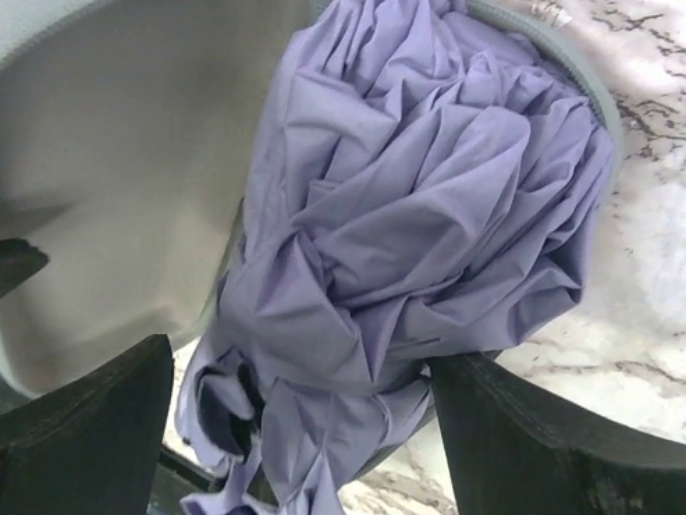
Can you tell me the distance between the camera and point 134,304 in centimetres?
19.2

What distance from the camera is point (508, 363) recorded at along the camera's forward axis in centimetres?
18.0

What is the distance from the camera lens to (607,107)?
0.119 meters

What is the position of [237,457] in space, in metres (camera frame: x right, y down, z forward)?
(-0.030, 0.056, 0.150)

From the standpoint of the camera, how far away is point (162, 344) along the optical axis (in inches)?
5.43

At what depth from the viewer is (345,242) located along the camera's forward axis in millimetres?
105

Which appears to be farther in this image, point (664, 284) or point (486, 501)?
point (664, 284)

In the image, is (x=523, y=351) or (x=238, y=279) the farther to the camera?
(x=523, y=351)

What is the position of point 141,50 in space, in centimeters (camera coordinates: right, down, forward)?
(-4.2, -4.3, 11.4)

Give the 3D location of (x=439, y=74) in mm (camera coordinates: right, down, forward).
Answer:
(17, -32, 97)

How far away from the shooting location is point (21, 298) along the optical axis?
151mm

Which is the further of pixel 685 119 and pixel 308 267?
pixel 685 119

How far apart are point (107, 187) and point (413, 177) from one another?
9.0 centimetres

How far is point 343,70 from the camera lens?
0.325ft

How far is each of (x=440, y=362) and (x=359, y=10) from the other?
8.0 cm

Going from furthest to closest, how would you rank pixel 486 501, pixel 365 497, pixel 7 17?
pixel 365 497
pixel 486 501
pixel 7 17

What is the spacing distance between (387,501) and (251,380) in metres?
0.142

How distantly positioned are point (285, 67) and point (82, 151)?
0.059 meters

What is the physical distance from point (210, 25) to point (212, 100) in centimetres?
2.7

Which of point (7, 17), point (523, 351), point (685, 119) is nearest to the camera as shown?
point (7, 17)

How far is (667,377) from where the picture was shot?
0.523ft

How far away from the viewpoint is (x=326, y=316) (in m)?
0.107
